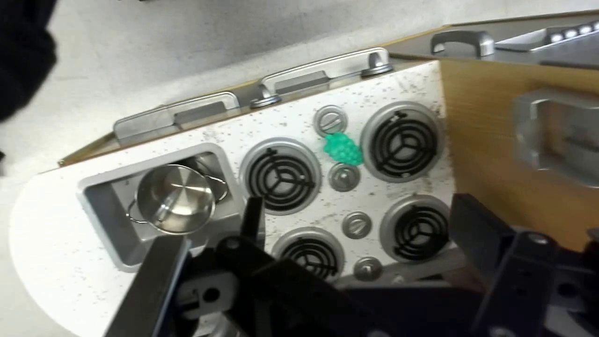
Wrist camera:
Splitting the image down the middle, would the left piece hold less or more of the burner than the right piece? less
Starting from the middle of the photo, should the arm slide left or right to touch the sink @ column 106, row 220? left
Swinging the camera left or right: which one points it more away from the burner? left
